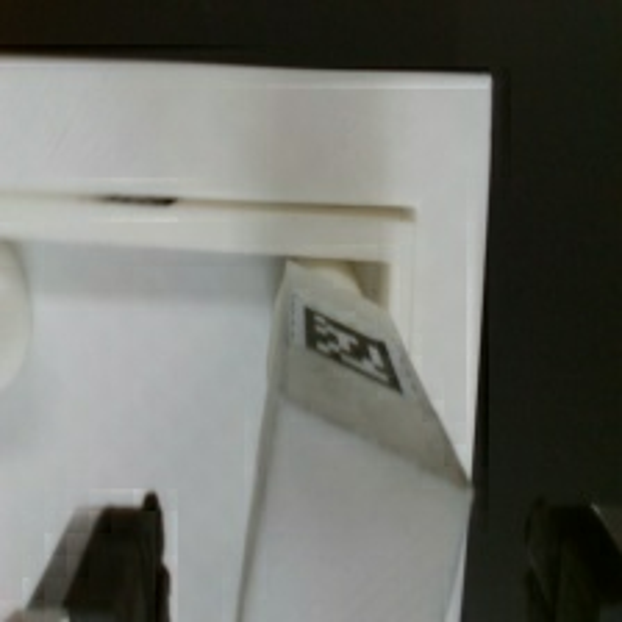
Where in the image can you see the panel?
(167, 362)

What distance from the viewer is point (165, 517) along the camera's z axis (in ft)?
0.523

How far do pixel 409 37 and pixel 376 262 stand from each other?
48 millimetres

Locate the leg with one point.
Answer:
(356, 417)

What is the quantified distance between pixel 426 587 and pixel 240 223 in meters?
0.077

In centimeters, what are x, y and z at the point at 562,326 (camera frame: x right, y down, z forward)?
(8.9, 0.4, 16.0)

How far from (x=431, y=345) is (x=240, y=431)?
0.070m

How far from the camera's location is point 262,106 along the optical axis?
0.119 metres

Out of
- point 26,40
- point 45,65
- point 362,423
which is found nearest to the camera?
point 362,423

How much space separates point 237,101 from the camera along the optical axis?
11.9 cm

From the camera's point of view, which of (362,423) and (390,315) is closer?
(362,423)

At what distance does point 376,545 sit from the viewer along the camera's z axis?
0.067m

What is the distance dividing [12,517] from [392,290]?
5.60 inches

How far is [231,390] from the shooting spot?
0.155 m

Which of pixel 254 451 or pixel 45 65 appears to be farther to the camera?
pixel 254 451

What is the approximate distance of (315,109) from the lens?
0.120m

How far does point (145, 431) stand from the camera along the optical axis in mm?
155

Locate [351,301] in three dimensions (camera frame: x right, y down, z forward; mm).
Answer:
(10, -1, 120)

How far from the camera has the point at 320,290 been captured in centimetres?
11.8
